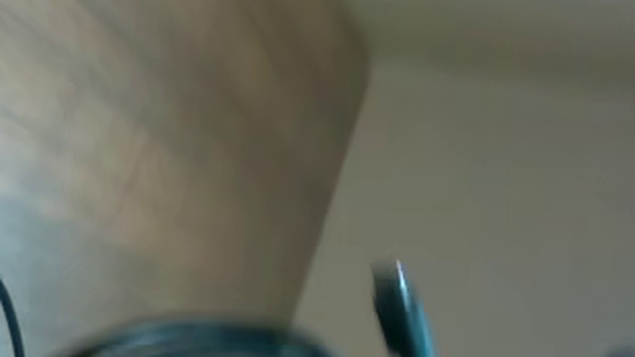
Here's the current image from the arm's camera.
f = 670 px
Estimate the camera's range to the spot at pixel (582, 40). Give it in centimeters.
The camera is 82.8 centimeters from the spot at pixel (582, 40).

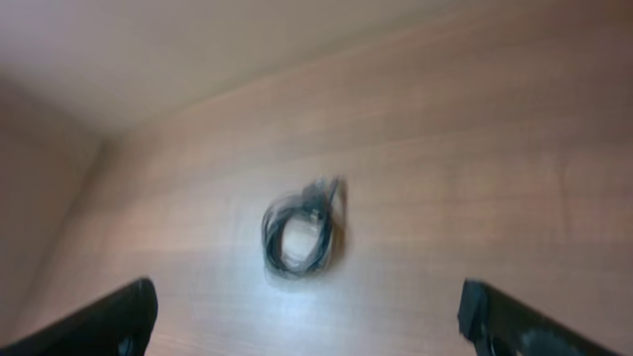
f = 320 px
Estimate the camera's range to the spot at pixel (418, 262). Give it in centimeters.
The camera is 36.1 centimeters from the spot at pixel (418, 262).

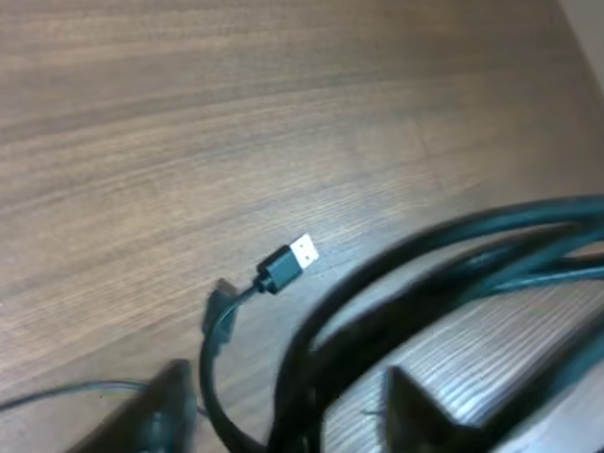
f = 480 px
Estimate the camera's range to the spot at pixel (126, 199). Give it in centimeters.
The camera is 35.5 centimeters from the spot at pixel (126, 199).

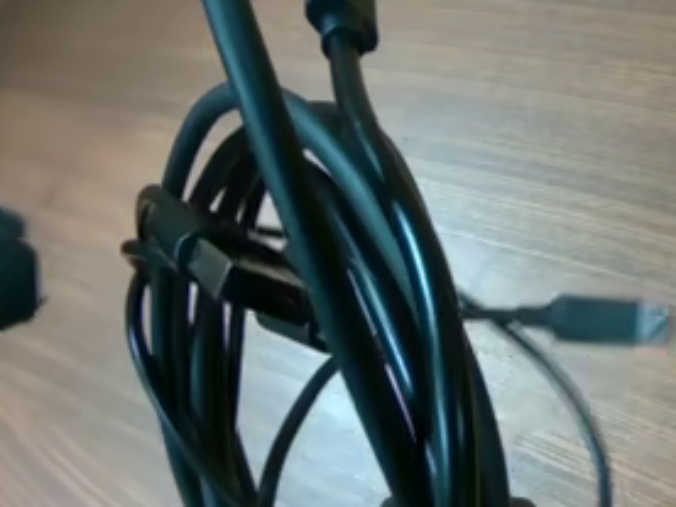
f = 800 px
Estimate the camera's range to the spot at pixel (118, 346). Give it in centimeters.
The camera is 58.0 centimeters from the spot at pixel (118, 346).

